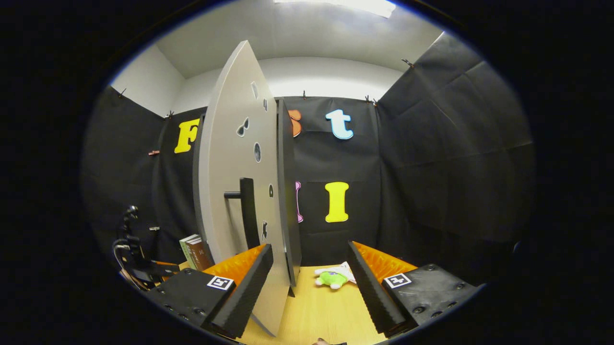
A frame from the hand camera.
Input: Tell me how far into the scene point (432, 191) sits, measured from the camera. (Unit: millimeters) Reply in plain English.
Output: The range from the camera to point (432, 191) is 579 millimeters.
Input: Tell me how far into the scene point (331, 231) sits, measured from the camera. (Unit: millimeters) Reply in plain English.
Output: The range from the camera to point (331, 231) is 1001 millimeters.
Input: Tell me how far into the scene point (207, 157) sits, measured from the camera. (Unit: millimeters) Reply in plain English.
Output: The range from the camera to point (207, 157) is 131 millimeters.
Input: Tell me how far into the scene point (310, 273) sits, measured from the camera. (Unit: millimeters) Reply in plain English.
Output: The range from the camera to point (310, 273) is 683 millimeters.
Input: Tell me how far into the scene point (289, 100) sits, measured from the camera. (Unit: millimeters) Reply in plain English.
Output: The range from the camera to point (289, 100) is 1052 millimeters.
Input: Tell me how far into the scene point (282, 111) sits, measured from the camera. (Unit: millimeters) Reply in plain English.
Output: The range from the camera to point (282, 111) is 503 millimeters.
